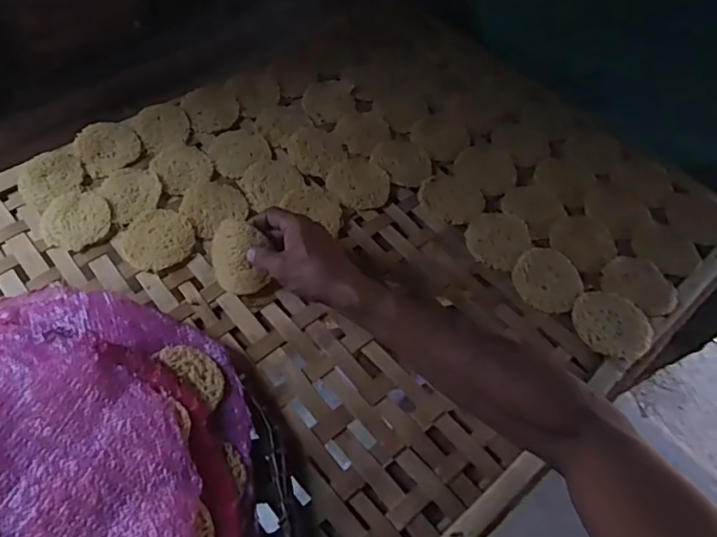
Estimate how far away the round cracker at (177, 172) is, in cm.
69.4
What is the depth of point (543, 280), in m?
0.616
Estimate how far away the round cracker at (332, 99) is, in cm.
78.4
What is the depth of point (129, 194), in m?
0.660
